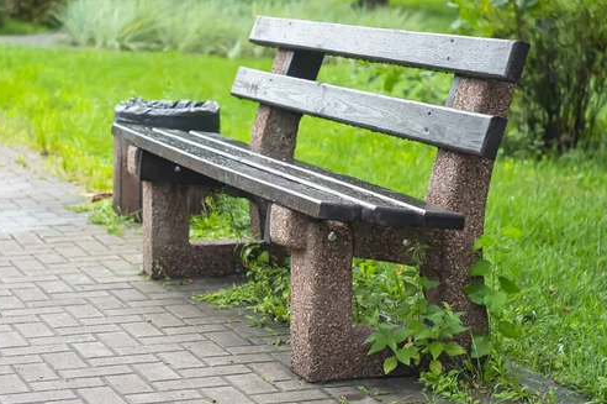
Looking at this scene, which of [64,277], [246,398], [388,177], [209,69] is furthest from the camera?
[209,69]

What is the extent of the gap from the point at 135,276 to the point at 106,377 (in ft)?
4.96

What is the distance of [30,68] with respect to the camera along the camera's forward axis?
14527mm

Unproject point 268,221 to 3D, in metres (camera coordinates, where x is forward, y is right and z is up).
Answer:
(5.58, -0.17, -0.10)

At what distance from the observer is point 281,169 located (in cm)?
473

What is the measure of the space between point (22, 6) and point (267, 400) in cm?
2193

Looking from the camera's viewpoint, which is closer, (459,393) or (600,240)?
(459,393)

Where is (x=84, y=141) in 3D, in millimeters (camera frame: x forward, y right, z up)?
(9366, -1779, 491)

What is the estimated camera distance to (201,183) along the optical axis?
544cm

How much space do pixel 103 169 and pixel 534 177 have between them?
3163mm

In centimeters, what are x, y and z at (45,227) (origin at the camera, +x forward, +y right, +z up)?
(670, -150, -15)

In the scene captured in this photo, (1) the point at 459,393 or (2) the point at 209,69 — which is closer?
(1) the point at 459,393

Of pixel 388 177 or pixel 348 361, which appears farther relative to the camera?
pixel 388 177

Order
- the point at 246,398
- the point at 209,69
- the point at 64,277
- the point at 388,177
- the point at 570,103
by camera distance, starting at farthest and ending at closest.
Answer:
the point at 209,69 > the point at 570,103 > the point at 388,177 > the point at 64,277 > the point at 246,398

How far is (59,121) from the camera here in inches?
400

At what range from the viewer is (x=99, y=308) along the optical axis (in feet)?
16.8

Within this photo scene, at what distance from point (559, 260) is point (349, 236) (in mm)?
2122

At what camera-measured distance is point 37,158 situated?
29.4 feet

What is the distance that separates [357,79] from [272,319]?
10.3 meters

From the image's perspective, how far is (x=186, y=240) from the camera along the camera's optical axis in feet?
18.4

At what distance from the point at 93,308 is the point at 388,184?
307 cm

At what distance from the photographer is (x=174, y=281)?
5.60 metres

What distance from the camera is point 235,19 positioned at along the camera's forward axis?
21151 mm
